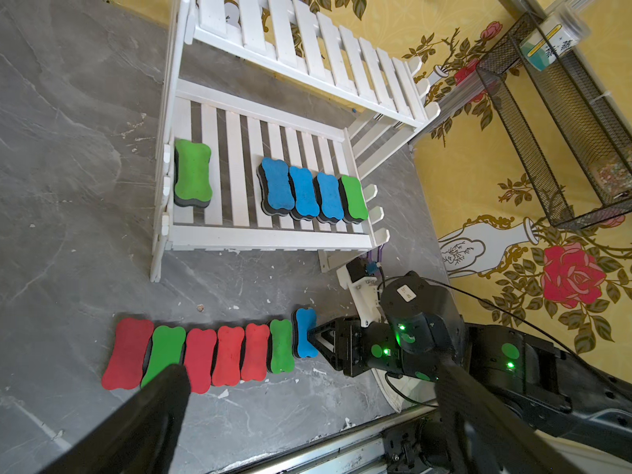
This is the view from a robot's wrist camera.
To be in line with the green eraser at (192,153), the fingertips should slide 13 centimetres left.
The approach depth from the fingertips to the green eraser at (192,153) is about 23 centimetres.
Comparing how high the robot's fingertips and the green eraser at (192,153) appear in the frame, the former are lower.
